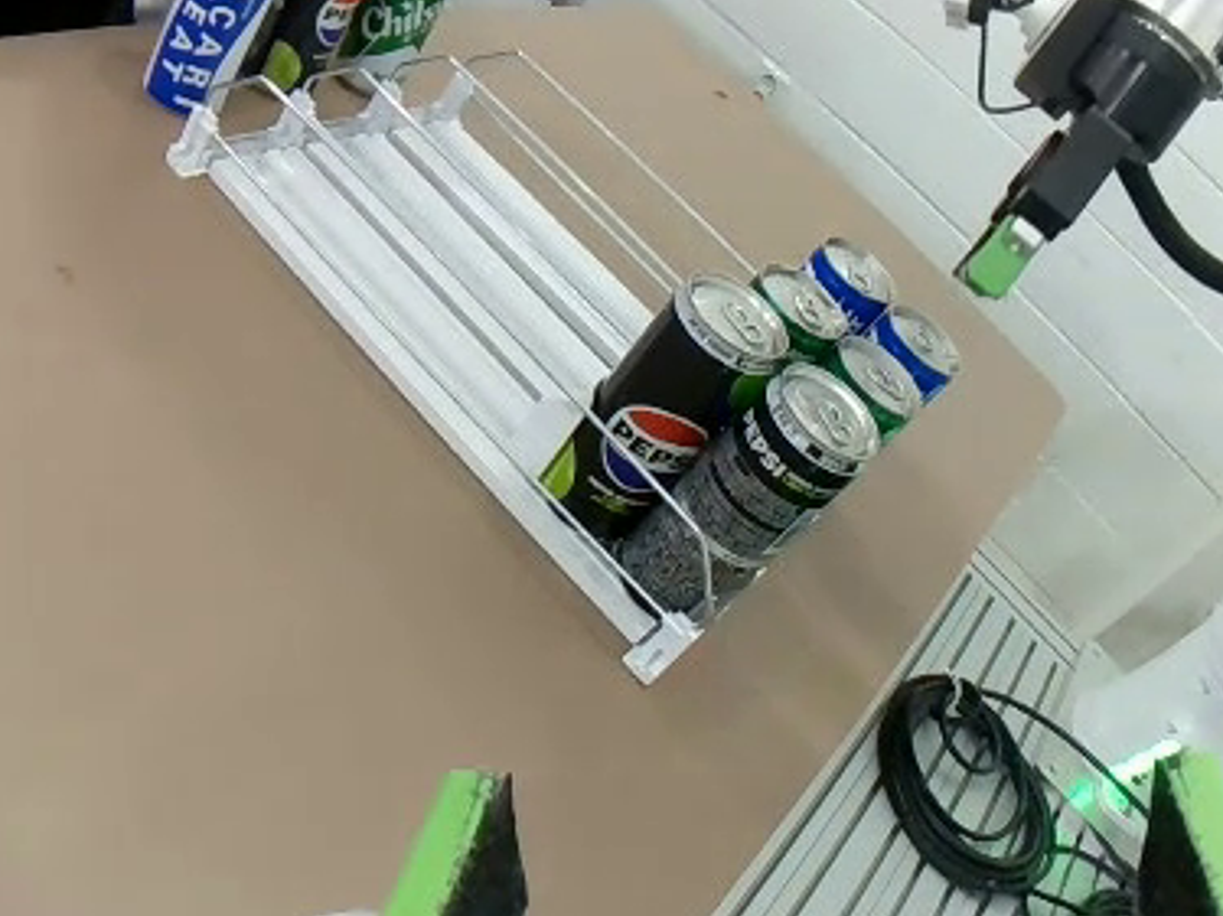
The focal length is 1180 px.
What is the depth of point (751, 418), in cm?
50.0
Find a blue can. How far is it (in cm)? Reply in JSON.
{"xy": [901, 327], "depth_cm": 62.5}
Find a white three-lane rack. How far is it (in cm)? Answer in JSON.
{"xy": [451, 229], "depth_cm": 69.1}
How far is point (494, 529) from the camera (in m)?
0.556
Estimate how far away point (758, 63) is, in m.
2.110
